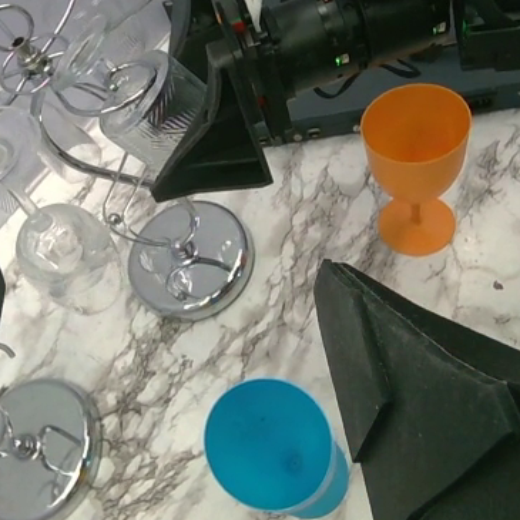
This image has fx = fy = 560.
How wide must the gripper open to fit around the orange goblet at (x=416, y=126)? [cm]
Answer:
The width across the orange goblet at (x=416, y=126) works out to 7.0 centimeters.
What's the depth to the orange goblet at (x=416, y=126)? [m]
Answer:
The orange goblet at (x=416, y=126) appears at a camera distance of 0.494 meters.
